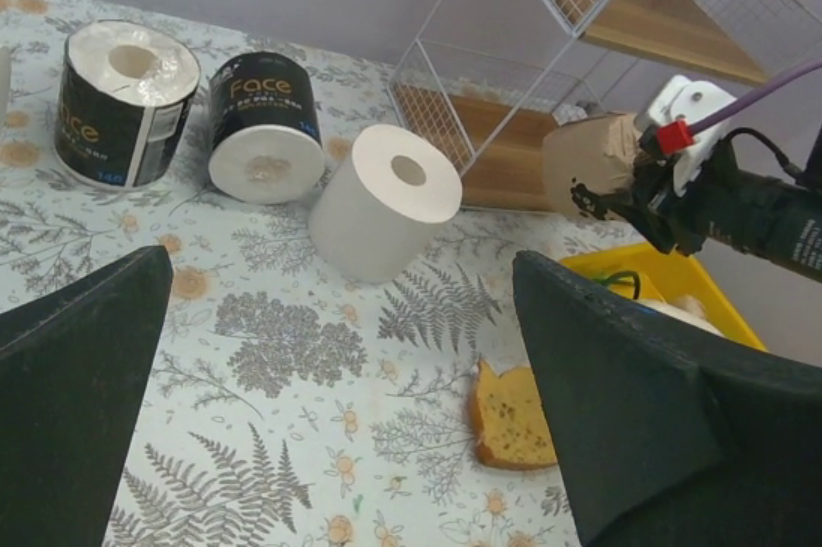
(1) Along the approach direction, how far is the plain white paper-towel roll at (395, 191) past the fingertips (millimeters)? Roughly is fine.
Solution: 235
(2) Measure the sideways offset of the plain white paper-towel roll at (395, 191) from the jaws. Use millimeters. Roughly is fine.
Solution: right: 42
